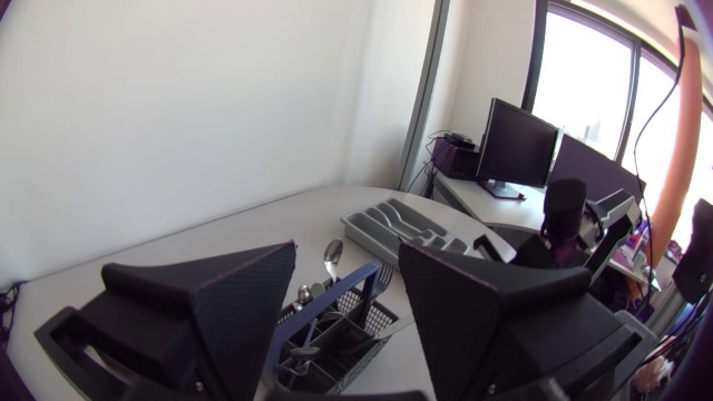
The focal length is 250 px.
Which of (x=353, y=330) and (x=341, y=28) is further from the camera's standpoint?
(x=341, y=28)

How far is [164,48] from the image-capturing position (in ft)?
1.370

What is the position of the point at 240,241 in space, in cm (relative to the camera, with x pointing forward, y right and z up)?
(65.1, -29.7, -16.7)

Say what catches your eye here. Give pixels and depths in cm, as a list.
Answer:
- basket (333, 328): 34.7 cm
- grey organizer (407, 227): 84.1 cm

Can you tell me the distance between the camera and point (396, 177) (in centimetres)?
119.4

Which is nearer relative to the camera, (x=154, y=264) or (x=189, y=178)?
(x=154, y=264)

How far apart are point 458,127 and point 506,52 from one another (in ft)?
2.922

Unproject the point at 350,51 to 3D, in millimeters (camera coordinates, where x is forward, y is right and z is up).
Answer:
(903, 17, 511)

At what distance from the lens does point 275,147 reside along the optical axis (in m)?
0.820

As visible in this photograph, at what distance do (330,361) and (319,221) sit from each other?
497mm

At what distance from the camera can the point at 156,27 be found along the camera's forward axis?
0.375 metres

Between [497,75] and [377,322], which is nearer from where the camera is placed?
[377,322]

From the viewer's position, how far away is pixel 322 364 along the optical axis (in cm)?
36.1

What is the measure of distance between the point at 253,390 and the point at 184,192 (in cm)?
69.1

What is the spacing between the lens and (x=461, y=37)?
1814 millimetres

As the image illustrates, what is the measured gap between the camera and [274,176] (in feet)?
2.830

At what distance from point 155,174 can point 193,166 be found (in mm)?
116

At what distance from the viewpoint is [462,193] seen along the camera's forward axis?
129.8cm
